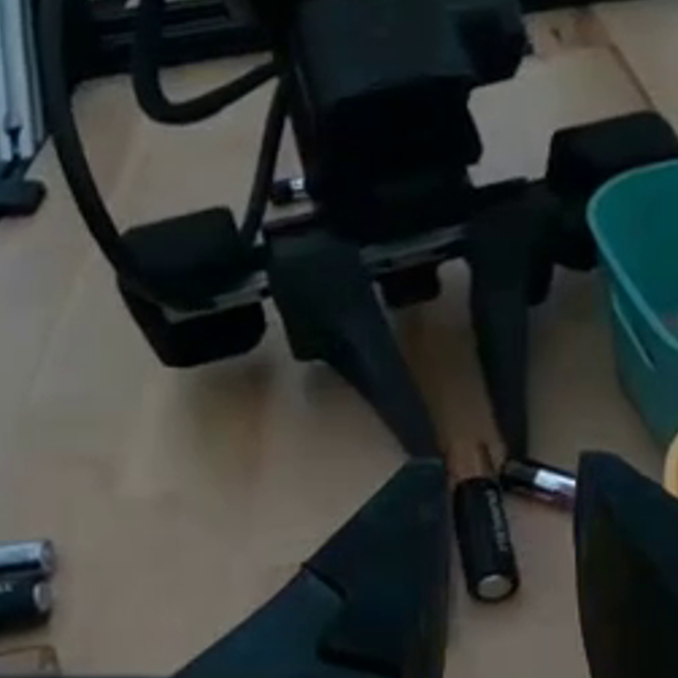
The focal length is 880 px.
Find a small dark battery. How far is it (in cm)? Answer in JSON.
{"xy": [476, 498], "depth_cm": 24.8}
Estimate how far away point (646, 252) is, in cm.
29.7
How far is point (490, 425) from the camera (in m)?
0.283
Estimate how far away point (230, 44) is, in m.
0.568
